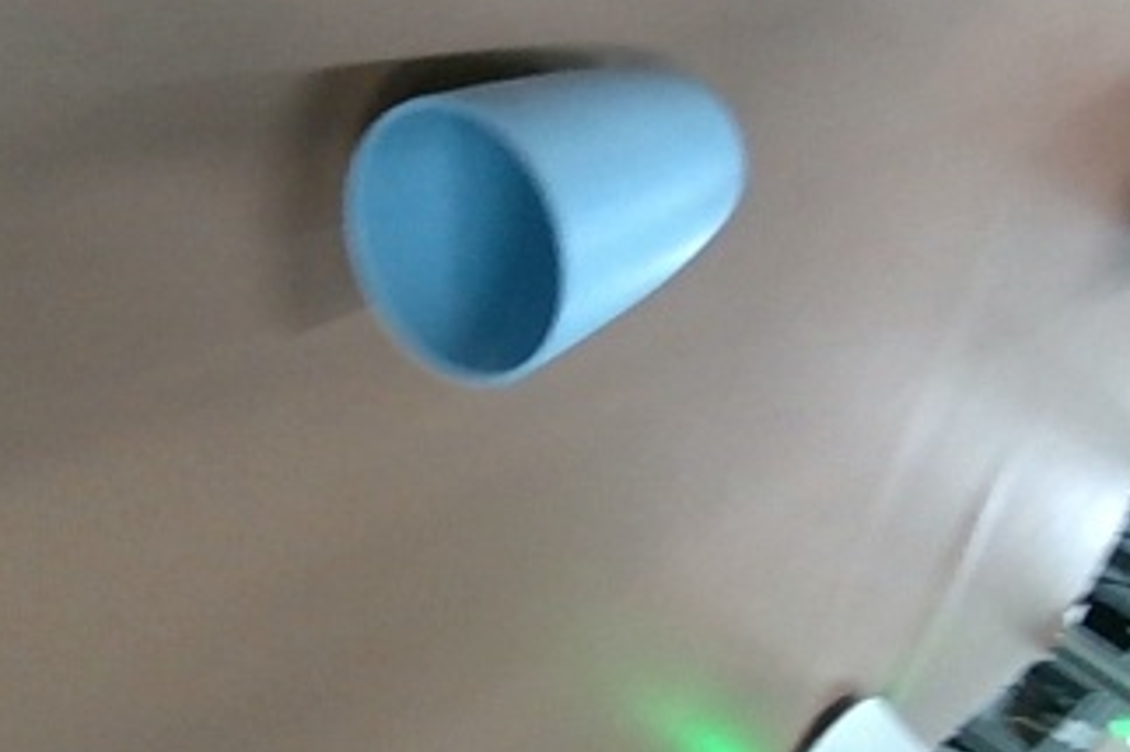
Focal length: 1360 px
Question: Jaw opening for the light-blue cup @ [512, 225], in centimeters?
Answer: 7.1cm

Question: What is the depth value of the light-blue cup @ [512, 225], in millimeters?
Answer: 396mm

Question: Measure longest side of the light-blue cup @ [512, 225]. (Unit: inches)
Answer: 4.7in

